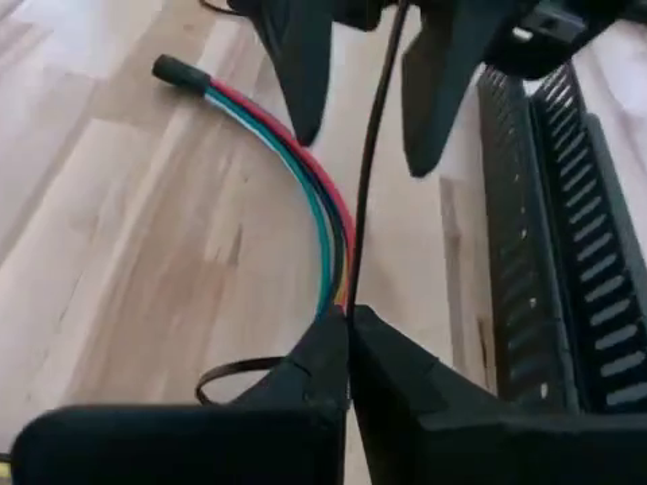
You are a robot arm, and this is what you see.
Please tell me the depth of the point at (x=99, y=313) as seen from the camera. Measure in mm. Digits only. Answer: 190
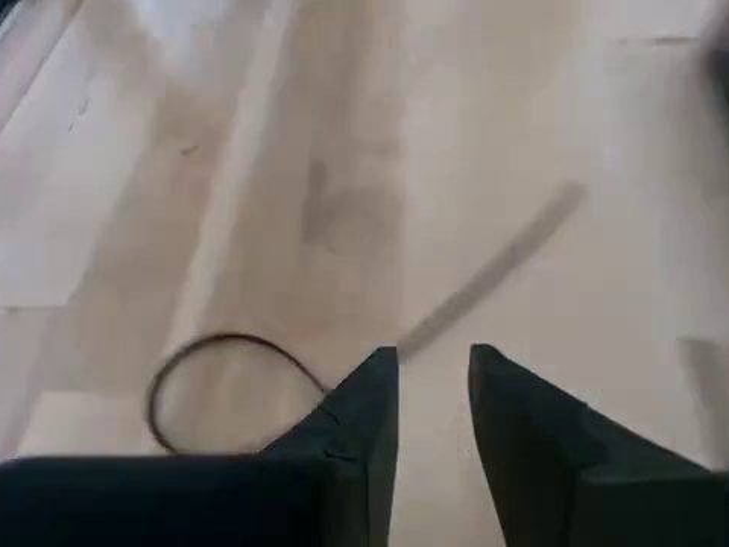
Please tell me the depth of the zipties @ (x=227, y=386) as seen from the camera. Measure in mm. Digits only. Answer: 173
